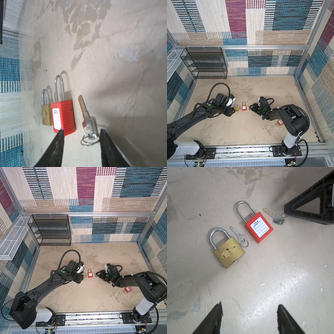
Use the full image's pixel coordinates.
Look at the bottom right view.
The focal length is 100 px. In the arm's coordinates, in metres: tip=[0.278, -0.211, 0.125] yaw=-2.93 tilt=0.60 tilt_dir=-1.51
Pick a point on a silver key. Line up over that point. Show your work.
Silver key: pixel (239, 236)
Where the gripper would land: (243, 287)
Gap right in the picture ≈ -0.009 m
Gap up in the picture ≈ 0.098 m
Picture right, in the arm's axes = (cos(yaw), sin(yaw)) = (cos(-2.93), sin(-2.93)) = (-0.978, -0.210)
Picture up, in the arm's axes = (-sin(yaw), cos(yaw)) = (0.210, -0.978)
Move = gap right × picture right + gap up × picture up = -0.009 × (-0.978, -0.210) + 0.098 × (0.210, -0.978) = (0.029, -0.094) m
Target = tip + move = (0.278, -0.211) + (0.029, -0.094) = (0.307, -0.305) m
Distance to move = √(0.029² + (-0.094)²) = 0.098 m
Already lined up (within 0.02 m)? 0.098 ≥ 0.02, so no
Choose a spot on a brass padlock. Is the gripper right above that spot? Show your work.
Brass padlock: pixel (229, 253)
Where the gripper would land: (243, 287)
Gap right in the picture ≈ -0.028 m
Gap up in the picture ≈ 0.062 m
Picture right, in the arm's axes = (cos(yaw), sin(yaw)) = (cos(-2.93), sin(-2.93)) = (-0.978, -0.210)
Picture up, in the arm's axes = (-sin(yaw), cos(yaw)) = (0.210, -0.978)
Move = gap right × picture right + gap up × picture up = -0.028 × (-0.978, -0.210) + 0.062 × (0.210, -0.978) = (0.040, -0.055) m
Target = tip + move = (0.278, -0.211) + (0.040, -0.055) = (0.318, -0.266) m
Distance to move = √(0.040² + (-0.055)²) = 0.068 m
Lined up (within 0.02 m)? 0.068 ≥ 0.02, so no
